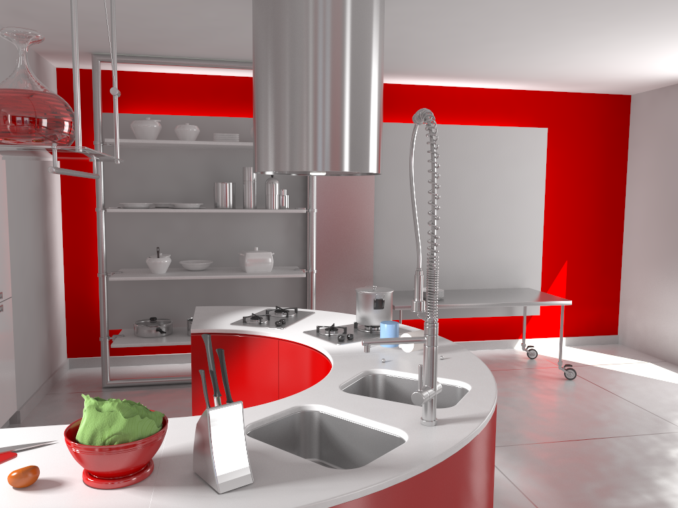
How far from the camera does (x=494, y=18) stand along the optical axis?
3485mm

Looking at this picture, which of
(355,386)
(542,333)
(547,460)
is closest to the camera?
(355,386)

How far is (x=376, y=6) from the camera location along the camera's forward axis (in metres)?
2.72

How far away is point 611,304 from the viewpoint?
6.22 meters

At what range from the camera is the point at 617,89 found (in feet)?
18.8

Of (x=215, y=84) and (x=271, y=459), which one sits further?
(x=215, y=84)

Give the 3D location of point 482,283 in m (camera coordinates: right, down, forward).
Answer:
(1.36, 0.28, 5.58)

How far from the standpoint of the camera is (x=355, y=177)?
5.17 meters

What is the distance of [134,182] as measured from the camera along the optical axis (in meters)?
4.88

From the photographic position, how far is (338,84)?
2620mm

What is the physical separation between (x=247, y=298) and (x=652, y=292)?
3924 millimetres

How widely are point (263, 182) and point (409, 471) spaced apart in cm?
393

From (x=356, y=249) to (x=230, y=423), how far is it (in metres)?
3.93

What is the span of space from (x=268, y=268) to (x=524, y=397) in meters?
2.25

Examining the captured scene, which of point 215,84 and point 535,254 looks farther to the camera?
point 535,254

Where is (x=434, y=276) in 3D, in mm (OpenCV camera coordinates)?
(271, 65, 1661)

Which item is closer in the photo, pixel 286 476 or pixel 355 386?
pixel 286 476

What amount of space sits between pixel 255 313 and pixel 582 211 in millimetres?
4147

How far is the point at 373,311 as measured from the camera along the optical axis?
2.81 m

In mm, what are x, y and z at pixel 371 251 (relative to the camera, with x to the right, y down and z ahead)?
(294, -21, 5265)

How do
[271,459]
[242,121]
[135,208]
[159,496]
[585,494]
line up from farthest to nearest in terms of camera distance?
1. [242,121]
2. [135,208]
3. [585,494]
4. [271,459]
5. [159,496]

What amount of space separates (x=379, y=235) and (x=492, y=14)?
2346 millimetres

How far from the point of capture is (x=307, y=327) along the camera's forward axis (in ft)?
9.72
